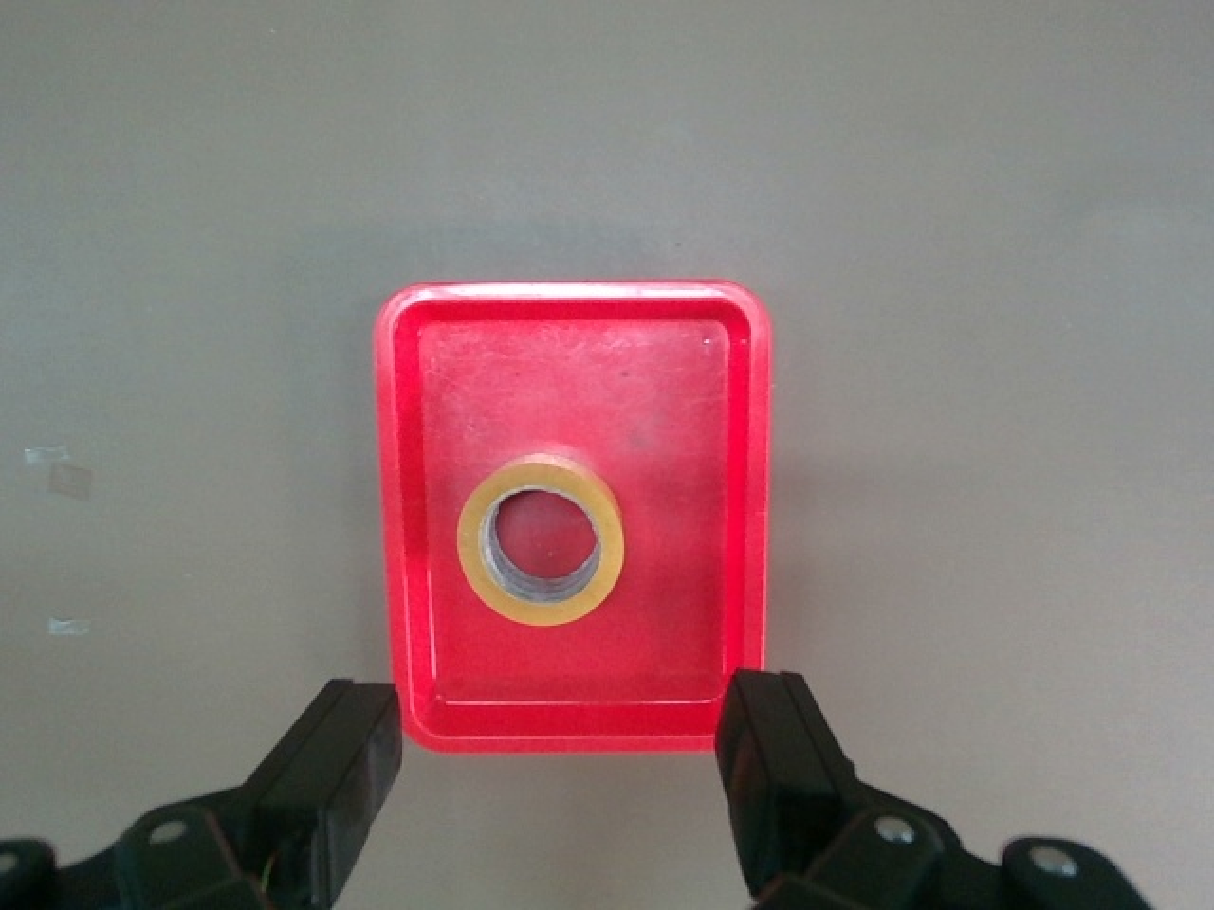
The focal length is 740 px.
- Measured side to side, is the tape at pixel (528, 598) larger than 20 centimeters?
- no
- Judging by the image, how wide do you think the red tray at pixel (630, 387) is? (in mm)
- About 264 millimeters across.
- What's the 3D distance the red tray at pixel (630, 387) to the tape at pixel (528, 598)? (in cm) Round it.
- Looks like 16 centimeters.
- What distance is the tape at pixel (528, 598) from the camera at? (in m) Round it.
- Approximately 0.50 meters.
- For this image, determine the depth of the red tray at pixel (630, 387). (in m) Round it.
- Roughly 0.52 meters from the viewpoint.
